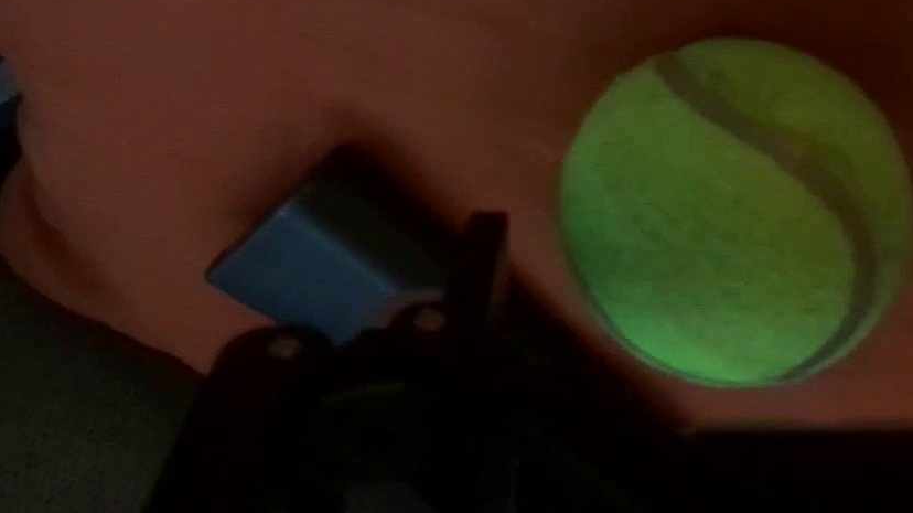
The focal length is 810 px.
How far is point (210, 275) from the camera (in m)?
0.192
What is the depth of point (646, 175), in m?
0.126
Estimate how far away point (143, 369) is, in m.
0.306
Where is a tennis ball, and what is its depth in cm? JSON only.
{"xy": [737, 206], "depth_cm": 12.1}
